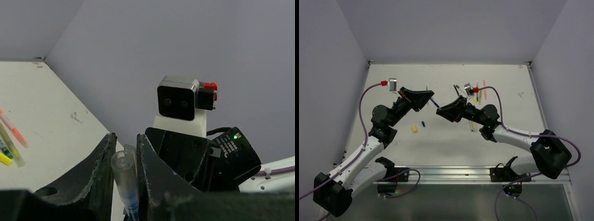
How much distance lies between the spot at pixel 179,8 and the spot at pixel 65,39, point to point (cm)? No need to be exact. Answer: 44 cm.
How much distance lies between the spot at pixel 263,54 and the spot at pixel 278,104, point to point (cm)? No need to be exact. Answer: 15 cm.
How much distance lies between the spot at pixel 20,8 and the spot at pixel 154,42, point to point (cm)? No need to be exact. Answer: 41 cm.
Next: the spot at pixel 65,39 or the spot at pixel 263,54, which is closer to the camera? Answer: The spot at pixel 263,54.
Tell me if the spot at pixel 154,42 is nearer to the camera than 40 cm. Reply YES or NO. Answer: NO.
